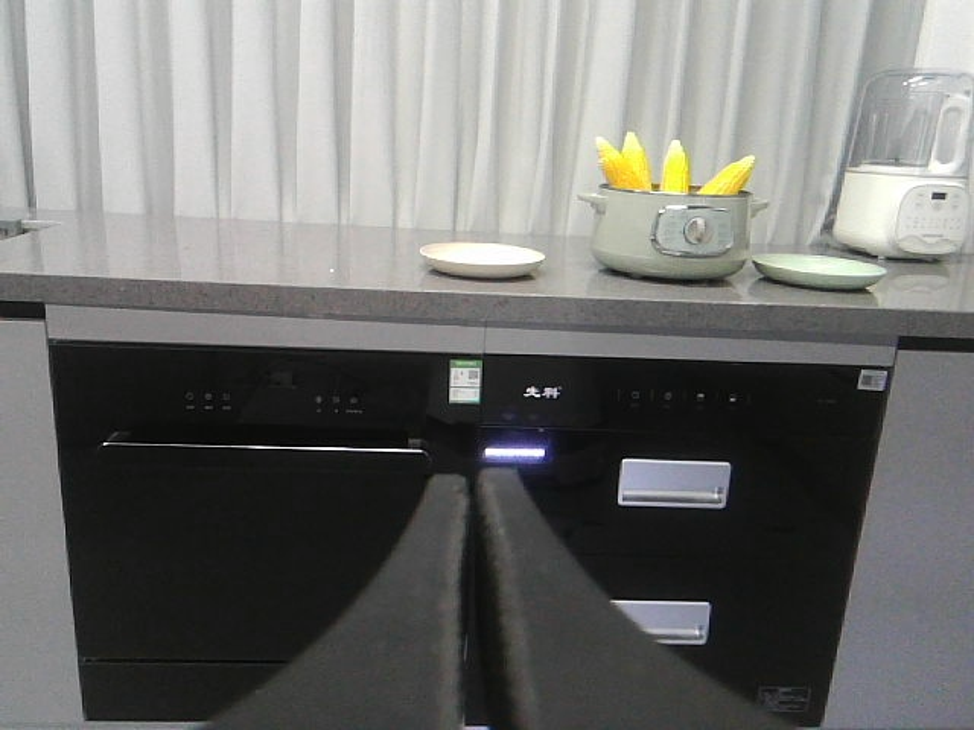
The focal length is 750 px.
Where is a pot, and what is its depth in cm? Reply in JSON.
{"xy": [650, 231], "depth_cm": 110.9}
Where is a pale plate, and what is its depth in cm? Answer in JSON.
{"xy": [475, 265], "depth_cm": 107.8}
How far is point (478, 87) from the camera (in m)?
1.553
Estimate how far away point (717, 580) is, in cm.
116.0
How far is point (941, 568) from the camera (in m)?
1.167
